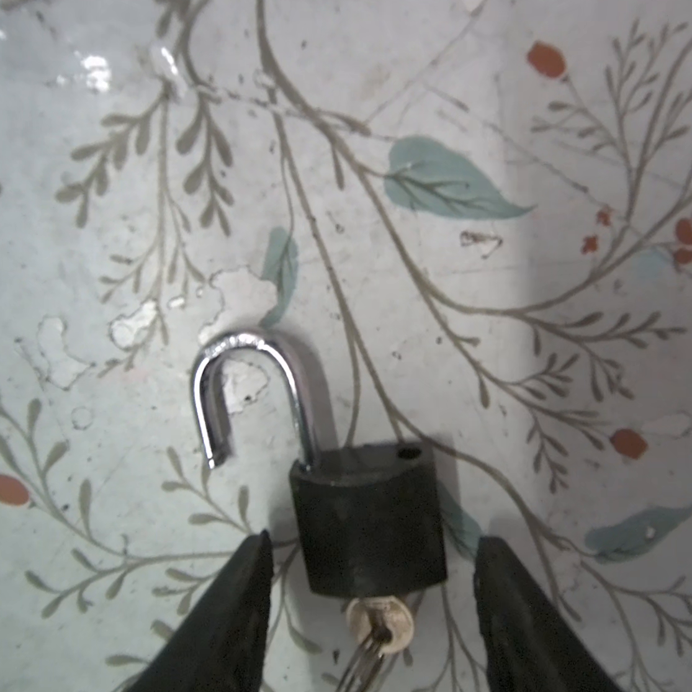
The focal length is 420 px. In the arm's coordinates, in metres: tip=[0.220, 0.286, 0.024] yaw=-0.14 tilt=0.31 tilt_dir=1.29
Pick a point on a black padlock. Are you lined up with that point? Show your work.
Black padlock: at (370, 522)
Spot straight below the gripper: (370, 560)
Offset right in the image ≈ 0.000 m
Offset up in the image ≈ 0.011 m
Image right, in the arm's axes = (cos(yaw), sin(yaw)) = (cos(-0.14), sin(-0.14)) = (0.990, -0.140)
Image up, in the arm's axes = (-sin(yaw), cos(yaw)) = (0.140, 0.990)
Move = offset right · image right + offset up · image up = 0.000 · (0.990, -0.140) + 0.011 · (0.140, 0.990) = (0.002, 0.011) m
New position = tip + move = (0.220, 0.286) + (0.002, 0.011) = (0.222, 0.297) m
Distance to move = √(0.002² + 0.011²) = 0.011 m
Lined up (within 0.02 m)? 0.011 < 0.02, so yes
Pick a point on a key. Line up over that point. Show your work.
Key: at (380, 620)
Spot straight below the gripper: (370, 560)
Offset right in the image ≈ 0.003 m
Offset up in the image ≈ -0.020 m
Image right, in the arm's axes = (cos(yaw), sin(yaw)) = (cos(-0.14), sin(-0.14)) = (0.990, -0.140)
Image up, in the arm's axes = (-sin(yaw), cos(yaw)) = (0.140, 0.990)
Move = offset right · image right + offset up · image up = 0.003 · (0.990, -0.140) + (-0.020) · (0.140, 0.990) = (0.000, -0.020) m
New position = tip + move = (0.220, 0.286) + (0.000, -0.020) = (0.220, 0.266) m
Distance to move = √(0.000² + (-0.020)²) = 0.02000 m
Lined up to begin with (within 0.02 m)? 0.02000 ≥ 0.02, so no
